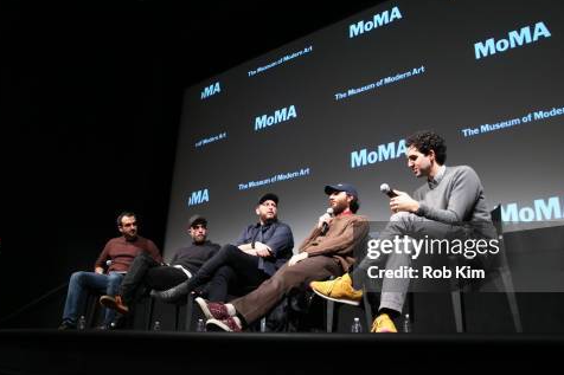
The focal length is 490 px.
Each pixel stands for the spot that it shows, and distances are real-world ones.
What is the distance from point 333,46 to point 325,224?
5.95 ft

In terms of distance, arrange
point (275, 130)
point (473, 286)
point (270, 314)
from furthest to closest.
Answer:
1. point (275, 130)
2. point (270, 314)
3. point (473, 286)

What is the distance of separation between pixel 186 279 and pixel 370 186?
1.36 metres

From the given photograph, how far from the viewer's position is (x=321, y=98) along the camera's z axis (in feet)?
12.7

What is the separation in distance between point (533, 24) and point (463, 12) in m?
0.49

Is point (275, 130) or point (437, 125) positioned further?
point (275, 130)

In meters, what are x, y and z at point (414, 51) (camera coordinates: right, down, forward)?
(0.92, -0.95, 3.41)

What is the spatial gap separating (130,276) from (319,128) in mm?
1748

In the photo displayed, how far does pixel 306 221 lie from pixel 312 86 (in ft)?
3.68

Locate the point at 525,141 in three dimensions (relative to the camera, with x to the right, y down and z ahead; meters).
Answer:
(1.37, -0.26, 2.75)

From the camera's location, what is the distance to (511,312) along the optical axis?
2029mm

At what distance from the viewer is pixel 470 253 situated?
1.72m

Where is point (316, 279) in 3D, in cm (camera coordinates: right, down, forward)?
(16, 43, 228)

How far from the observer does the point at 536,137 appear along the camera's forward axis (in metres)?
2.71

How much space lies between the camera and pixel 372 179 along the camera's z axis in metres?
3.33

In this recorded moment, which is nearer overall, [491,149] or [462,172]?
[462,172]

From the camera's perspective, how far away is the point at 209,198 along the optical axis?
4484 millimetres

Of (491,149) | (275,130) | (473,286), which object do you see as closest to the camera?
(473,286)

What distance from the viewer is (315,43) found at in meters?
4.10

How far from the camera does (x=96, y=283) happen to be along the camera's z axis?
3497 millimetres

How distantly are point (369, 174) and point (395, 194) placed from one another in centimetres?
142

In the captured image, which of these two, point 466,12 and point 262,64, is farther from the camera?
point 262,64

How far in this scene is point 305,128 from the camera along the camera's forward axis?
3.90 meters
